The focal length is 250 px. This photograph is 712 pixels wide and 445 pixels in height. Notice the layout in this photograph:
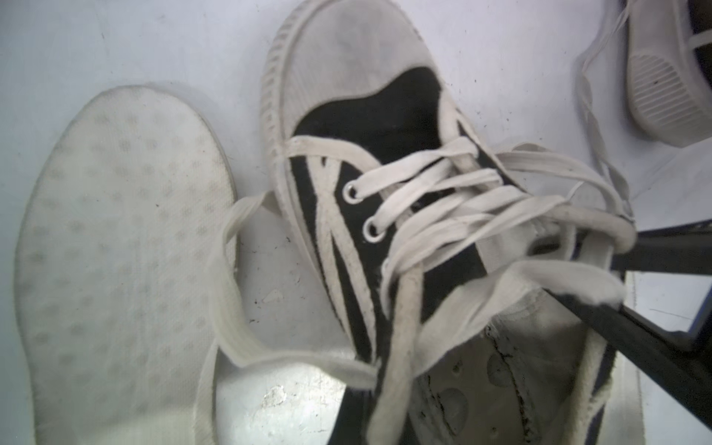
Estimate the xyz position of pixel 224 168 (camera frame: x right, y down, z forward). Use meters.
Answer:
(-0.069, -0.024, 0.121)

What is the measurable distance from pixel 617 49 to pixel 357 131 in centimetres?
26.1

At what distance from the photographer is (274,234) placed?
0.127 m

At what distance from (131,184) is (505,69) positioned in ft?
0.747

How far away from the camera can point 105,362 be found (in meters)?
0.106

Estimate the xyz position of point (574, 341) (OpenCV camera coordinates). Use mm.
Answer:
(90, 48, 108)

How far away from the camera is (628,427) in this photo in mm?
182

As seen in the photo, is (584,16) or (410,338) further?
(584,16)

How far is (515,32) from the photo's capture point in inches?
7.01

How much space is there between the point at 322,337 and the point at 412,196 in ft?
0.291

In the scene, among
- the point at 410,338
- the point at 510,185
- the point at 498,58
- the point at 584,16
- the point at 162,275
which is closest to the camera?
the point at 410,338

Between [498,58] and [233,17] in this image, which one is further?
[498,58]

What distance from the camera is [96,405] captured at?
0.344ft

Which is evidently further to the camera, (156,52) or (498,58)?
(498,58)

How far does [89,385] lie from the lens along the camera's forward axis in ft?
0.342

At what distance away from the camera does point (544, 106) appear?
7.20 inches

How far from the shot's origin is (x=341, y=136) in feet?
0.318

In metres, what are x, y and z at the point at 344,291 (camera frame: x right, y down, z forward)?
(-0.007, 0.021, 0.083)

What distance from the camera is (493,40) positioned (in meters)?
0.172

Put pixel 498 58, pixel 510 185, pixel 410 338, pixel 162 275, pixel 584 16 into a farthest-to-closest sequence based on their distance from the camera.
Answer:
1. pixel 584 16
2. pixel 498 58
3. pixel 162 275
4. pixel 510 185
5. pixel 410 338

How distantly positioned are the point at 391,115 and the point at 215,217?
93 mm

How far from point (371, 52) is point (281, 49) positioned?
0.121ft
